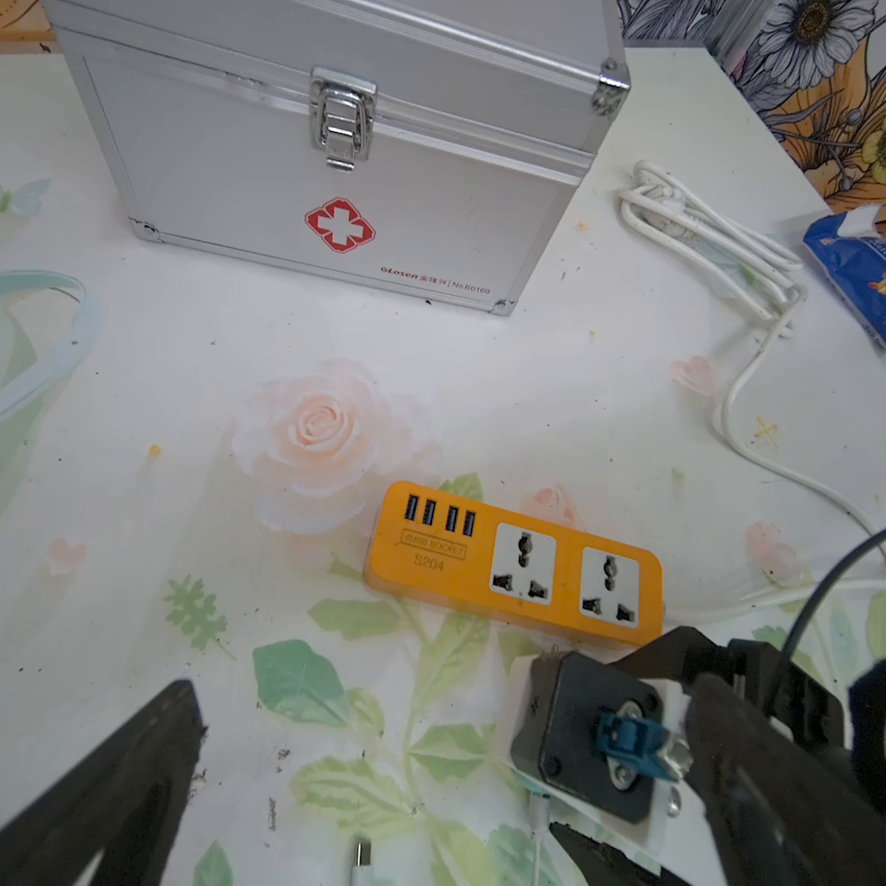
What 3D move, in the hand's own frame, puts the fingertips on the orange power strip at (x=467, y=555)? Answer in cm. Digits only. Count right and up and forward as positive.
(0.9, -8.3, 13.9)
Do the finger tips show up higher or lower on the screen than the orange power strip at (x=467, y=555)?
lower
